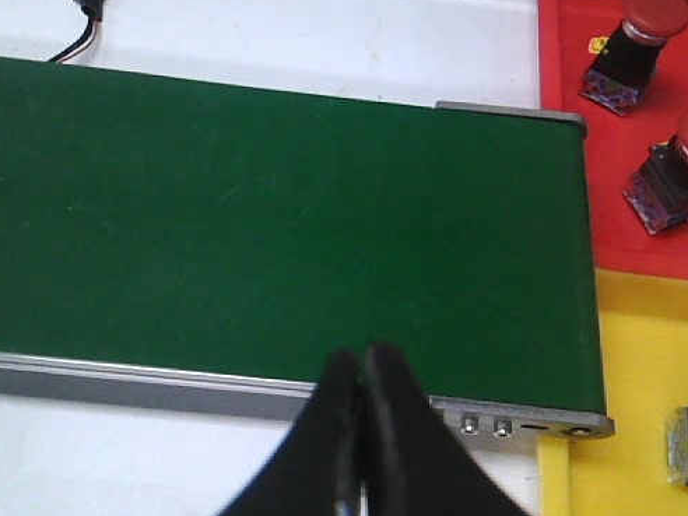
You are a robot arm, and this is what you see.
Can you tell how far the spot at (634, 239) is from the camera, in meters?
0.397 m
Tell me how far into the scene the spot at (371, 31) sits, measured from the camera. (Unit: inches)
18.1 in
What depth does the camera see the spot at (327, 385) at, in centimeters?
9.9 cm
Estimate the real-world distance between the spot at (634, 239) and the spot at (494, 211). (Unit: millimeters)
121 mm
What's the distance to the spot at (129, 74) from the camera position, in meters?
0.346 m
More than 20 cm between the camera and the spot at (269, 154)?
yes
